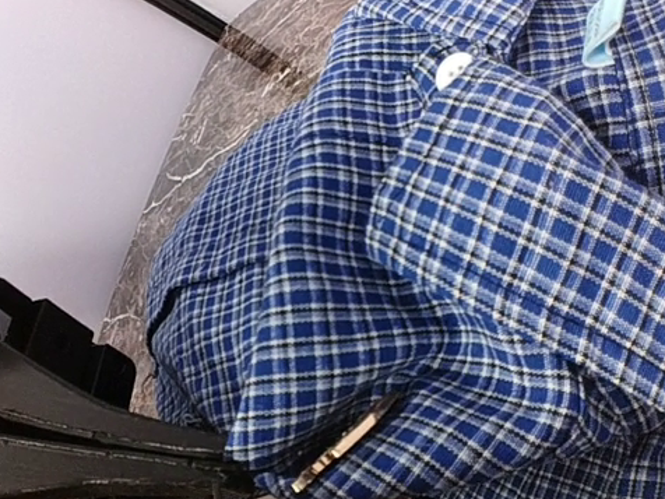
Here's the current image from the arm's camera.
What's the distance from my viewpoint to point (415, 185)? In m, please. 0.105 m
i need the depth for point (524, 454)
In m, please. 0.082 m
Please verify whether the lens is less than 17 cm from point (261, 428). yes
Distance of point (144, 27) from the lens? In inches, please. 27.0 in
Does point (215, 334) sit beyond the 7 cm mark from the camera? yes
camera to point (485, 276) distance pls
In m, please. 0.092 m
